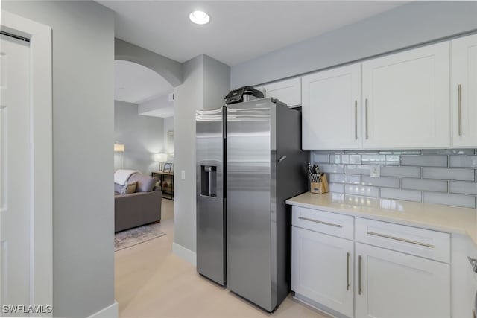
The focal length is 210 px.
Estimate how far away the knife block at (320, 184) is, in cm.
218.0
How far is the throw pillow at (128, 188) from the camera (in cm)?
373.8
